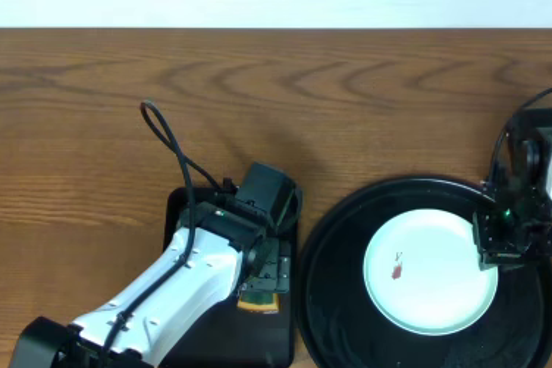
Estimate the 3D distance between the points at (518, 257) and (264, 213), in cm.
34.5
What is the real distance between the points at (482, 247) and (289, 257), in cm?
23.8
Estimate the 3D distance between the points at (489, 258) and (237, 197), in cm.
34.4
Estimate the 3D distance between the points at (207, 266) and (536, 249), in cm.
45.4
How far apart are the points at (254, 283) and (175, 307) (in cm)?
28.8
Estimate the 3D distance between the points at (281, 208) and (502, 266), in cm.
36.2
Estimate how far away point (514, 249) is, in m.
0.83
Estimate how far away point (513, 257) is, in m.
0.84
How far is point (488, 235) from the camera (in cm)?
83.8
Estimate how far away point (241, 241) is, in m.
0.62
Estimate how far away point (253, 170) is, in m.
0.69
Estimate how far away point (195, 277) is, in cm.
56.0
